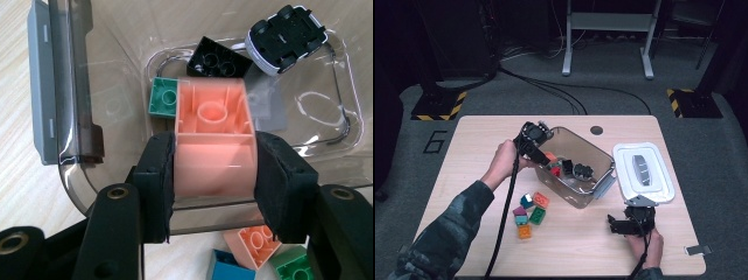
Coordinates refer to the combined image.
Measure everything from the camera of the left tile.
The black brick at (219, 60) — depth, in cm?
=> Roughly 21.7 centimetres.
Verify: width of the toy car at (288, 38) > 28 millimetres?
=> Yes.
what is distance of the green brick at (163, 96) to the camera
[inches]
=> Roughly 8.5 inches.
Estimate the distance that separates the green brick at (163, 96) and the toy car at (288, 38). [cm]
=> Roughly 11.0 centimetres.
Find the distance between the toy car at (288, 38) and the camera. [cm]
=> Roughly 19.8 centimetres.
